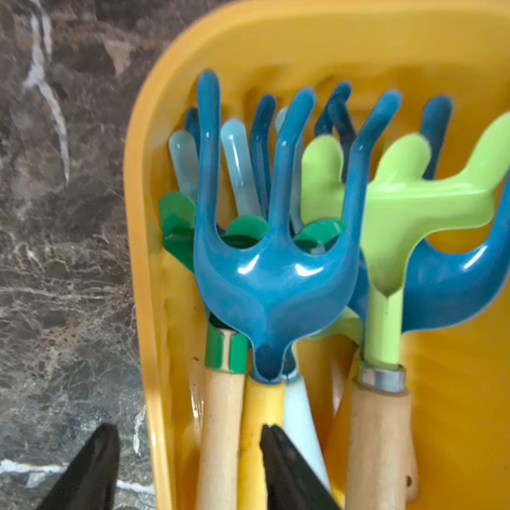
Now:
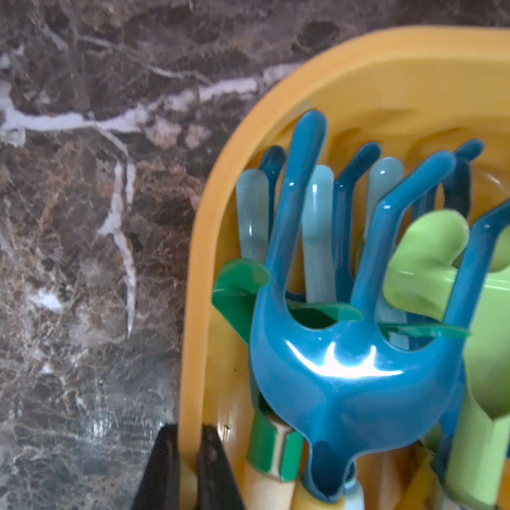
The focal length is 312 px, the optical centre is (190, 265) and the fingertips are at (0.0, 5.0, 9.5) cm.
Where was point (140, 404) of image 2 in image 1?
[88, 250]
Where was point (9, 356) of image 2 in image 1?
out of view
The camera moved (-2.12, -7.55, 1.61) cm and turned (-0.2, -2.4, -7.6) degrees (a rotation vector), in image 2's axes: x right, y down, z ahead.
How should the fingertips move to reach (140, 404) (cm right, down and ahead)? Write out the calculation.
Same point in image 1: (88, 250)
Lens distortion: small
Without the rotation = (88, 250) rotated by (0.2, 2.4, 7.6) degrees = (105, 237)
Shift in y = 237 − 404 = -167 px
Pixels from centre = 237 − 265 = -28 px
Depth = (focal length × move down − pixels from centre × move ahead) ÷ shift = (312 × (-7.55) − (-28) × 1.61) ÷ (-167) = (-2355.6 − (-45.08)) ÷ (-167) = -2310.52 ÷ (-167) = 13.8 cm
Right of the camera ≈ -2.2 cm
Down from the camera ≈ 5.8 cm
From the fingertips = (right, down, depth) − fingertips = (-2.2, 5.8, 13.8) − (0.0, 5.0, 9.5) = (-2.2, 0.8, 4.3) cm
Is that point where the fingertips would close? no
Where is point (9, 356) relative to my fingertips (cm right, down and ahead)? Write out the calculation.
Same point in image 1: out of view, so can't triangulate
Depth ≈ 14.1 cm
Right of the camera ≈ -8.1 cm
Down from the camera ≈ 3.9 cm
From the fingertips = (right, down, depth) − fingertips = (-8.1, 3.9, 14.1) − (0.0, 5.0, 9.5) = (-8.1, -1.1, 4.6) cm
Is that point where the fingertips would close? no
